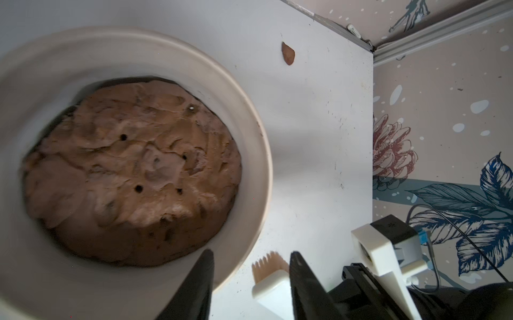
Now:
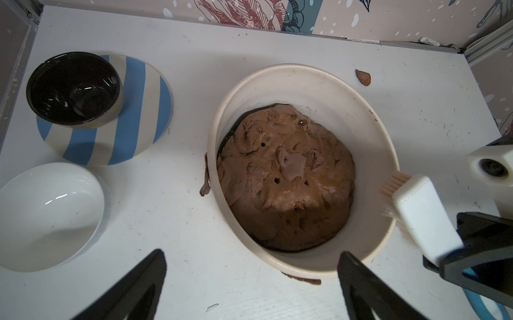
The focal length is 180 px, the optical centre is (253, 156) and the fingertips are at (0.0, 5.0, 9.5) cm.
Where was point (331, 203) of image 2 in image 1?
[209, 210]
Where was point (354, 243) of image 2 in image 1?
[222, 255]
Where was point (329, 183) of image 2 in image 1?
[209, 189]
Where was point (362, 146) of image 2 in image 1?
[249, 153]
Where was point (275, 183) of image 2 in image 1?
[134, 192]
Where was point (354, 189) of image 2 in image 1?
[237, 194]
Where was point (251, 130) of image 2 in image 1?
[102, 115]
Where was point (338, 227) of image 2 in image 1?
[211, 235]
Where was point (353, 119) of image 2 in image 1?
[244, 124]
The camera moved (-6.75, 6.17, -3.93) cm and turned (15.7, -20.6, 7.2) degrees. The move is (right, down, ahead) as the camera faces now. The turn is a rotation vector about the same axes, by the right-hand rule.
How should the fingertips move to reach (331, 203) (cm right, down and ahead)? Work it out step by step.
In image 1: (209, 210)
Lens distortion: small
Corrected for the turn = (209, 210) rotated by (-15.7, 20.6, -7.2) degrees = (285, 271)
Disparity in y = 271 - 203 = 68 px
Pixels from centre = 271 - 156 = 115 px
Depth = (focal length · move down - pixels from centre · move ahead) / disparity = (180 · 6.17 - 115 · (-3.93)) / 68 = (1110.6 - (-451.95)) / 68 = 1562.55 / 68 = 23.0 cm
Right of the camera ≈ 10.0 cm
Down from the camera ≈ 5.6 cm
From the fingertips = (right, down, depth) - fingertips = (10.0, 5.6, 23.0) - (0.0, 5.0, 9.5) = (10.0, 0.6, 13.5) cm
Would closing now pinch that exact spot? no
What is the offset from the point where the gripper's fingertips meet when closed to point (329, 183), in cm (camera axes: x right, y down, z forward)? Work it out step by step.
In image 1: (209, 189)
Lens distortion: small
Corrected for the turn = (209, 189) rotated by (-15.7, 20.6, -7.2) degrees = (282, 245)
Disparity in y = 245 - 183 = 62 px
Pixels from centre = 245 - 156 = 89 px
Depth = (focal length · move down - pixels from centre · move ahead) / disparity = (180 · 6.17 - 89 · (-3.93)) / 62 = (1110.6 - (-349.77)) / 62 = 1460.37 / 62 = 23.6 cm
Right of the camera ≈ 10.0 cm
Down from the camera ≈ 3.3 cm
From the fingertips = (right, down, depth) - fingertips = (10.0, 3.3, 23.6) - (0.0, 5.0, 9.5) = (10.0, -1.7, 14.1) cm
Would closing now pinch that exact spot? no
